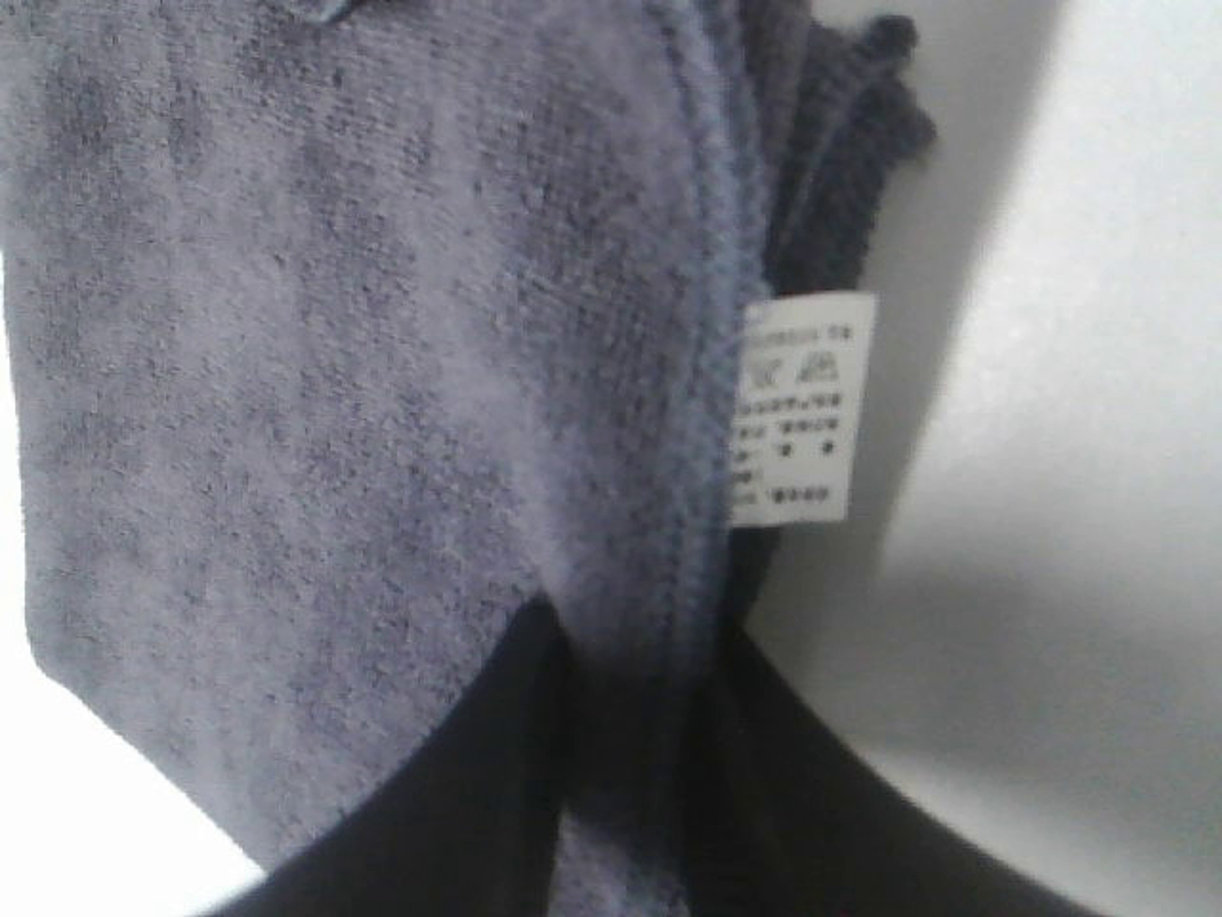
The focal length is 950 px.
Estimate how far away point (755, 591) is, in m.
0.110
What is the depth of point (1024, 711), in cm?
10.0
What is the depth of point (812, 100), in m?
0.091
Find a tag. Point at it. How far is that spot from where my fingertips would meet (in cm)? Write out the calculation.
Where the fingertips would meet: pixel (613, 674), depth ≈ 12.0 cm
Tag: pixel (804, 342), depth ≈ 9.0 cm
Ahead = object depth − fingertip depth = 9.0 − 12.0 = -3.0 cm
Right of the fingertips ≈ 1.8 cm
Down from the fingertips ≈ -3.9 cm
Straight-line distance = √(ahead² + right² + down²) = √((-3.0)² + 1.8² + (-3.9)²) = 5.2 cm
